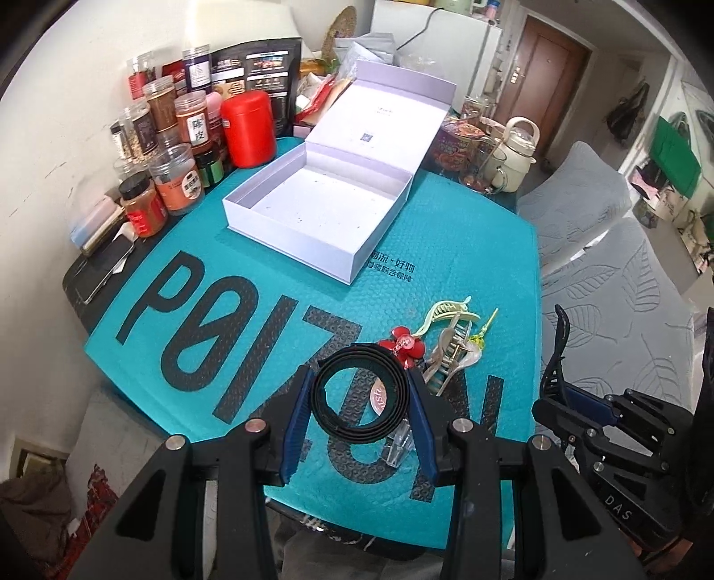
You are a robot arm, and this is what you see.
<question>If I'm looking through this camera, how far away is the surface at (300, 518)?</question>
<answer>About 21.4 centimeters</answer>
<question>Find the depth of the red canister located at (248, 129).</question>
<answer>About 41.8 centimeters</answer>
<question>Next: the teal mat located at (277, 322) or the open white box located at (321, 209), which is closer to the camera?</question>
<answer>The teal mat</answer>
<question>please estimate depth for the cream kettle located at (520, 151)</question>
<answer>About 46.2 centimeters</answer>
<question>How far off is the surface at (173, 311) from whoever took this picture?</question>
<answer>About 30.7 centimeters</answer>
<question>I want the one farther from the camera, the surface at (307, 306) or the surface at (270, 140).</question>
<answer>The surface at (270, 140)</answer>
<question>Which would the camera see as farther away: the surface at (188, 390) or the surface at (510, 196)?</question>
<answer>The surface at (510, 196)</answer>
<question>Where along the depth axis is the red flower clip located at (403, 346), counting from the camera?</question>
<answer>About 29.3 centimeters</answer>
